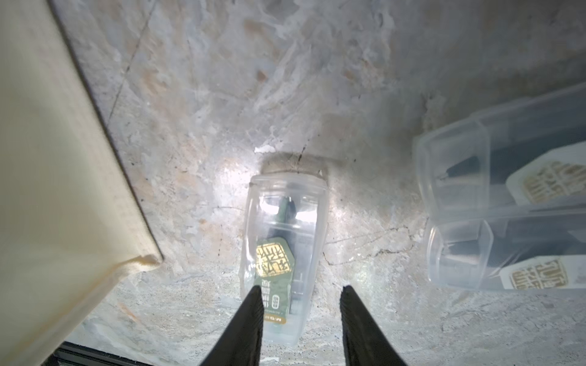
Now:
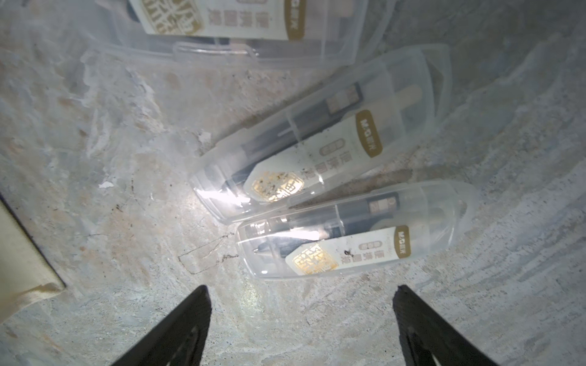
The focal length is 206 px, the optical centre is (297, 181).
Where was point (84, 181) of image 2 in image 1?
[237, 140]
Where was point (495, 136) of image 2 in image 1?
out of view
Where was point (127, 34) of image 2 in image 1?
out of view
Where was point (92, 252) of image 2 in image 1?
[213, 226]
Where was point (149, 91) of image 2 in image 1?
[388, 25]
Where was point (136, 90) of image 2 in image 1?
[368, 22]
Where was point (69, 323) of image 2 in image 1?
[158, 296]
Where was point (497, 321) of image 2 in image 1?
out of view
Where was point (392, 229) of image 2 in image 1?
out of view
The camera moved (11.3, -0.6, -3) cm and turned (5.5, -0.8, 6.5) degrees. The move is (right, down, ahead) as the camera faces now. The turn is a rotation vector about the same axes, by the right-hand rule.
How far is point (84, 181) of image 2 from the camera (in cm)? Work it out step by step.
In image 1: (237, 140)
Lens distortion: small
Without the rotation = (237, 140) rotated by (-5.5, 0.8, -6.5) degrees = (238, 167)
Shift in x = 238 - 84 = 154 px
Pixels from centre = 238 - 297 = -59 px
Depth = (focal length * move right - pixels from centre * move ahead) / shift = (206 * 11.3 - (-59) * (-3)) / 154 = (2327.8 - 177) / 154 = 2150.8 / 154 = 14.0 cm
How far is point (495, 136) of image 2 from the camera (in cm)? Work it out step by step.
In image 1: out of view, so can't triangulate
Depth by eye: about 11.0 cm
